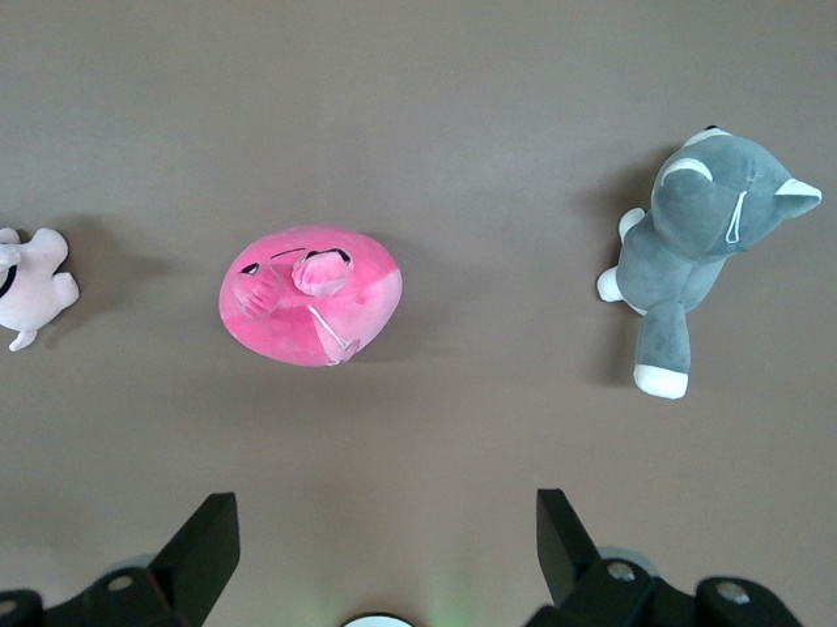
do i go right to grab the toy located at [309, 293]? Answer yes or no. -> No
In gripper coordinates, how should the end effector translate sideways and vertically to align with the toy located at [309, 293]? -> 3.2 in to the left, 1.9 in up
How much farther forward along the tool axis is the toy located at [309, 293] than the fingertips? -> 10.8 in
